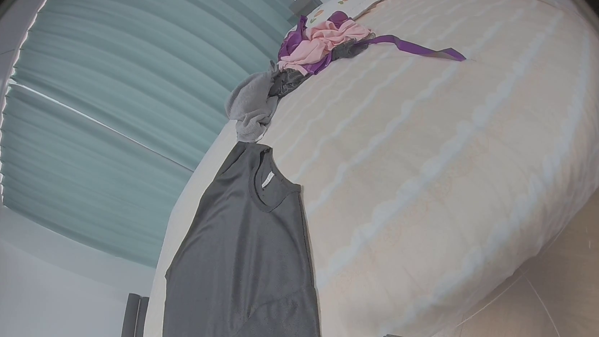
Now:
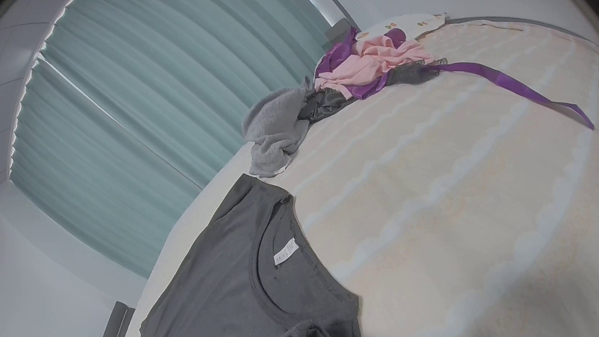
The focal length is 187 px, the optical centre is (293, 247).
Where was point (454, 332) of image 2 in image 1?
[338, 182]
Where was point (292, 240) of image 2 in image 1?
[271, 172]
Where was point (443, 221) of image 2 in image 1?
[339, 141]
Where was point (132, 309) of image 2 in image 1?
[145, 297]
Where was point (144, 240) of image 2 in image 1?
[144, 230]
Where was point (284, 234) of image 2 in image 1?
[267, 170]
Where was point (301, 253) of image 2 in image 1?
[275, 177]
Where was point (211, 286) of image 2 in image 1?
[222, 219]
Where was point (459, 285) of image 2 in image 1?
[341, 164]
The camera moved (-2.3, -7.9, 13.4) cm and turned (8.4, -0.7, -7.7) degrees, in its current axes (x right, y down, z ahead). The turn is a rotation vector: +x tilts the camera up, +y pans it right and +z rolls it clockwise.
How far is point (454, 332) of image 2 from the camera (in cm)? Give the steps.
Match in image 1: (338, 182)
Lens distortion: too large to triangulate
Estimated depth ≈ 7.3 cm
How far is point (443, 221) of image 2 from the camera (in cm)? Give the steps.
Match in image 1: (339, 141)
Lens distortion: too large to triangulate
Estimated depth ≈ 10.5 cm
